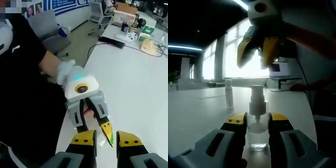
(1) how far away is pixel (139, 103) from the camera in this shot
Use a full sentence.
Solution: From the lens, pixel (139, 103) is about 10.9 inches away.
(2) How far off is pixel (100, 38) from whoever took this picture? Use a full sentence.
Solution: The estimated depth of pixel (100, 38) from the camera is 21.6 inches.
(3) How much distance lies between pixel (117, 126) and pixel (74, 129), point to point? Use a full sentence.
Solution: The segment joining pixel (117, 126) and pixel (74, 129) has a length of 4.9 inches.
